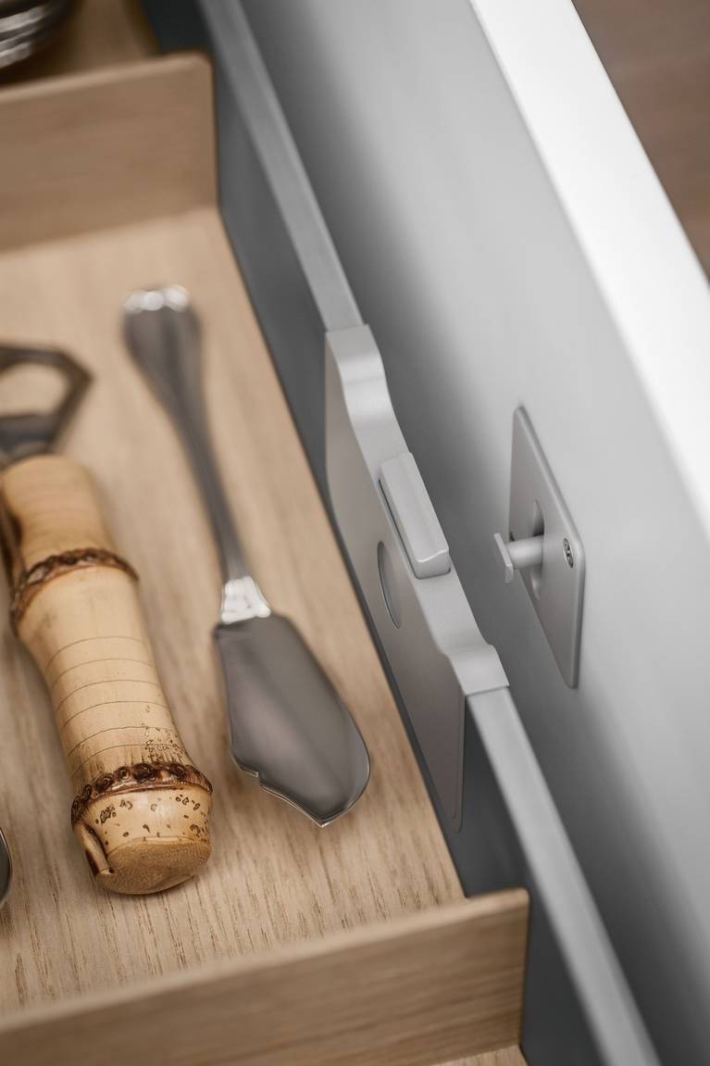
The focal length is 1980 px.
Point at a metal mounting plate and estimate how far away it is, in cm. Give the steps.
Location: (557, 545)
Edges: (519, 407), (575, 684)
Size in the image = √((575 - 519)² + (684 - 407)²) = 283 px
Physical size ≈ 6.4 cm
Depth = focal length · physical size / size in the image = 1980 · 6.4 / 283 = 44.8 cm
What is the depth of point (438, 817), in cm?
49.8
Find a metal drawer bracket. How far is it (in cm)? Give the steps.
Location: (402, 561)
Edges: (334, 331), (457, 825)
Size in the image = √((457 - 334)² + (825 - 331)²) = 509 px
Physical size ≈ 12.7 cm
Depth = focal length · physical size / size in the image = 1980 · 12.7 / 509 = 49.4 cm
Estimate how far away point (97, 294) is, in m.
0.613
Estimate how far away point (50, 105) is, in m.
0.595
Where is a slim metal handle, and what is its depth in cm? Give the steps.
Location: (182, 400)
Edges: (150, 291), (238, 579)
Size in the image = √((238 - 150)² + (579 - 291)²) = 301 px
Physical size ≈ 8.9 cm
Depth = focal length · physical size / size in the image = 1980 · 8.9 / 301 = 58.5 cm
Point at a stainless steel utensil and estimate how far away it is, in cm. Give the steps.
Location: (247, 627)
Edges: (145, 290), (324, 823)
Size in the image = √((324 - 145)² + (823 - 290)²) = 562 px
Physical size ≈ 14.6 cm
Depth = focal length · physical size / size in the image = 1980 · 14.6 / 562 = 51.4 cm
